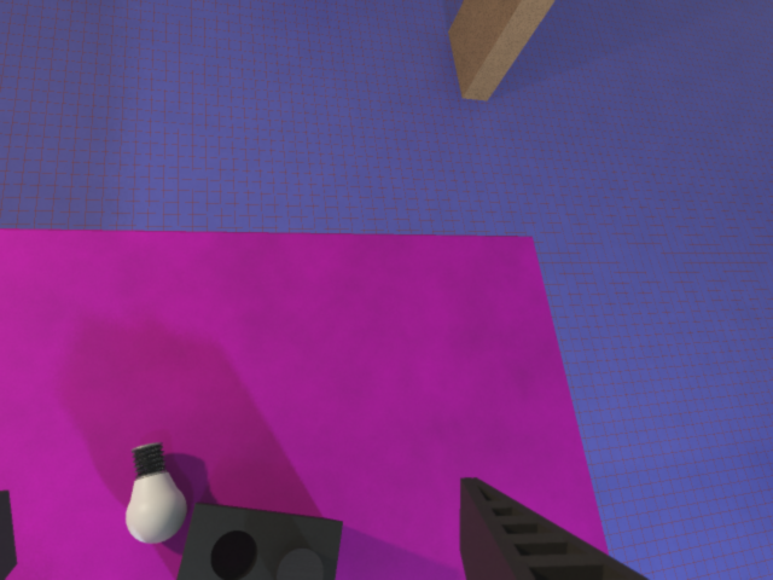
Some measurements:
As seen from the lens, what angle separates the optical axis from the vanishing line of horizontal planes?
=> 63°.
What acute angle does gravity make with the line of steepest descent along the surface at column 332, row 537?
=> 90°.
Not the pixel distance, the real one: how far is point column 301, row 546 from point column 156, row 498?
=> 8 centimeters.
